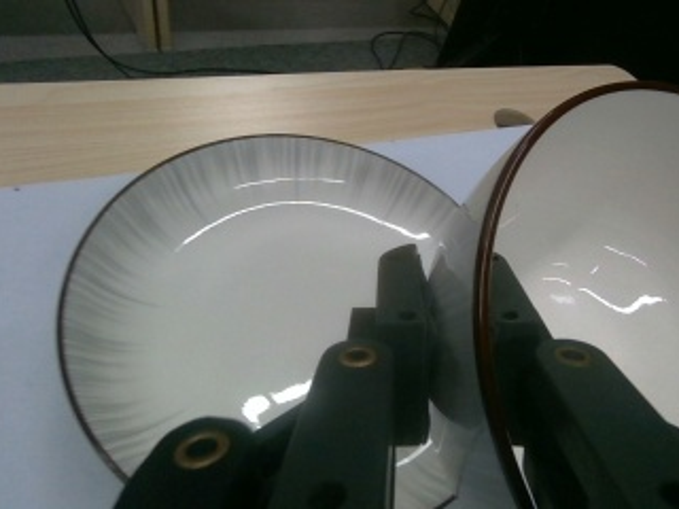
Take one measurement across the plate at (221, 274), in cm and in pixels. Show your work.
Physical span ≈ 16.6 cm
Edges: (83, 427), (355, 146)
Apparent span = √((355 − 83)² + (427 − 146)²) = 391 px
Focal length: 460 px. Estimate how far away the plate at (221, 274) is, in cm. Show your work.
Distance from the camera = focal length × physical span / apparent span = 460 × 16.6 / 391 = 19.5 cm
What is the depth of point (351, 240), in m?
0.239
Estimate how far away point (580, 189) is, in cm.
12.7
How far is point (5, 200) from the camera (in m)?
0.199
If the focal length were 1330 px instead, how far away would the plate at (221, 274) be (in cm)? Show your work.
Distance from the camera = focal length × physical span / apparent span = 1330 × 16.6 / 391 = 56.5 cm
